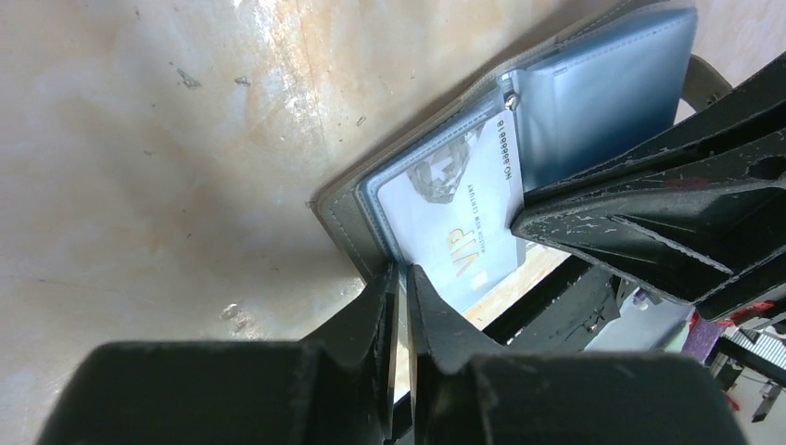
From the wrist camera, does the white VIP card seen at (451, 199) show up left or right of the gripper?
I'd say right.
